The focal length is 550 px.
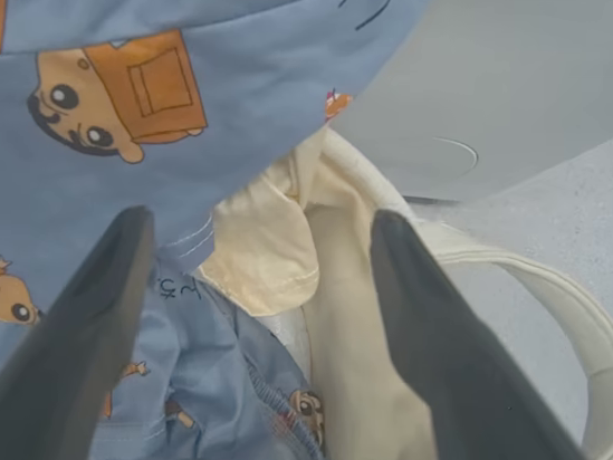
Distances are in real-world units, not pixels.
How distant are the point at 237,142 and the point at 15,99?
2.70 inches

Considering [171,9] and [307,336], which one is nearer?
[171,9]

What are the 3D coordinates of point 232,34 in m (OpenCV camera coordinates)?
(-0.020, -0.053, 0.144)

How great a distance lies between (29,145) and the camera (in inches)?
6.60

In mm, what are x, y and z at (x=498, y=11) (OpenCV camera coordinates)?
(78, -88, 218)

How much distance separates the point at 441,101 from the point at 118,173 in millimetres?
184

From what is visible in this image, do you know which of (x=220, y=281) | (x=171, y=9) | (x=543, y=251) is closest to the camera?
(x=171, y=9)

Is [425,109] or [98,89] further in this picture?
[425,109]

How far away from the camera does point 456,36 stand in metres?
0.232

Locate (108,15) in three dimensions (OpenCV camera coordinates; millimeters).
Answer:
(-52, -55, 134)

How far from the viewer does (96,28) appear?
13.6 cm

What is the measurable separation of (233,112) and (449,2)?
104 mm

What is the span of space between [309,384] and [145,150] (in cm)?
18.1

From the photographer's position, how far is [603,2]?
0.691ft

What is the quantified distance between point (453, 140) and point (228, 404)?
210 mm

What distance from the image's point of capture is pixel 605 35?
23.4 cm

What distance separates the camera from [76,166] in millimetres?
178

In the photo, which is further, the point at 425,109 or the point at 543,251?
the point at 543,251

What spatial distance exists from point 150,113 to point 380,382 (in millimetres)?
162

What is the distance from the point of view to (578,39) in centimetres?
23.7

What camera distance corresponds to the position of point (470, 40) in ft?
0.777

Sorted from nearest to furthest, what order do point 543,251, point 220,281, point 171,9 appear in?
point 171,9
point 220,281
point 543,251

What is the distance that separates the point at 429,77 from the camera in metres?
0.268
